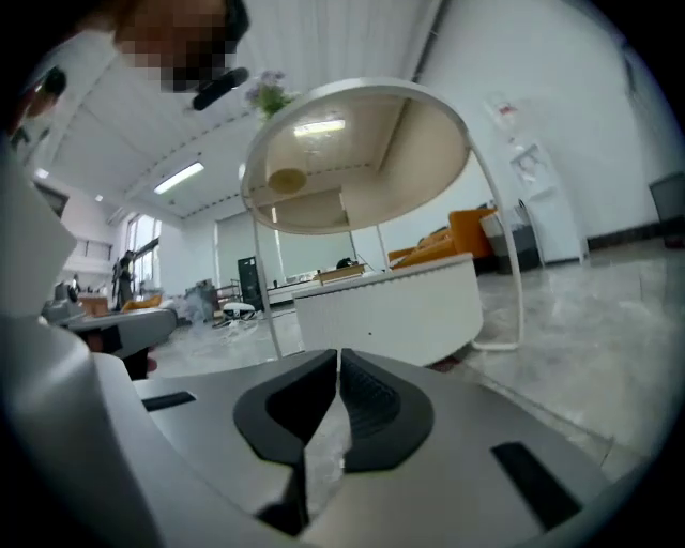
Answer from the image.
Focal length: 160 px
[request] Which object, the point at x=320, y=261 or the point at x=252, y=169, has more distance to the camera? Tell me briefly.
[reply] The point at x=320, y=261, it's more distant.
[request] In this image, which is closer: the point at x=404, y=260 or the point at x=286, y=247? Tell me briefly.
[reply] The point at x=404, y=260, by the look of it.
[request] Depth estimate for the point at x=297, y=275, please. No need to be exact. Tell me briefly.
[reply] 3.7 metres or so.
[request] What depth does the camera see the point at x=227, y=228 at? No need to be exact. Tell me briefly.
[reply] The point at x=227, y=228 sits about 3.7 metres away.
[request] How far off is the point at x=232, y=180 from whoever took this picture? No need to be exact. Tell me briefly.
[reply] 3.0 metres from the camera.
